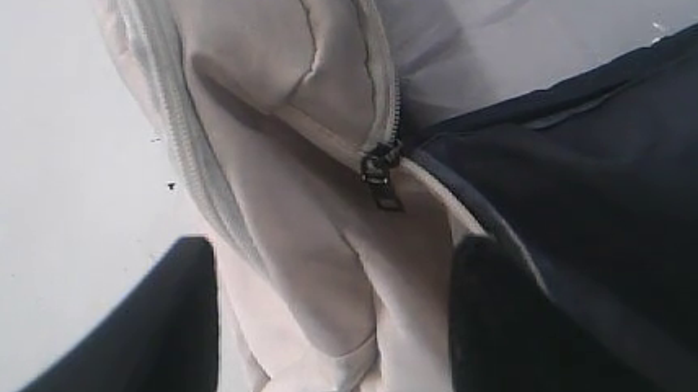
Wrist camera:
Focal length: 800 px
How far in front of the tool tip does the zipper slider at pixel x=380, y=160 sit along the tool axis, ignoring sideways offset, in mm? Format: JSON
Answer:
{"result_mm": 149}
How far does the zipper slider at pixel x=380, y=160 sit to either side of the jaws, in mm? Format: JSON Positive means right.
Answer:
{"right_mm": 18}
